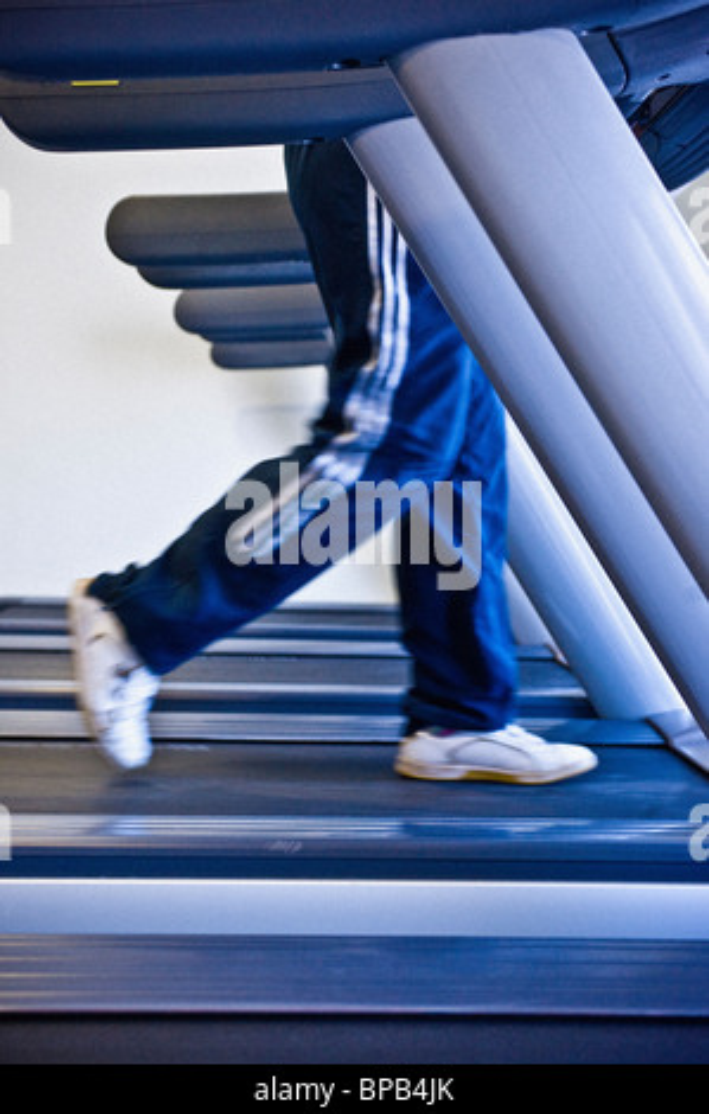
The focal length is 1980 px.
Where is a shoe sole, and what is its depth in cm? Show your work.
Location: (489, 773)
Endpoints: (394, 769), (593, 769)
Span in pixels = 593 − 394 = 199 px
True span ≈ 29.6 cm
Depth = focal length × true span / span in pixels = 1980 × 29.6 / 199 = 294.5 cm
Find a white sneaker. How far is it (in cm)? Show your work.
Location: (489, 757)
Endpoints: (399, 754), (596, 762)
Span in pixels = √((596 − 399)² + (762 − 754)²) = 197 px
True span ≈ 29.4 cm
Depth = focal length × true span / span in pixels = 1980 × 29.4 / 197 = 295.5 cm
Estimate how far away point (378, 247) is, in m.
2.758
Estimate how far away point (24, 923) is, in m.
2.346
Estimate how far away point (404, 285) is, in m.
2.772
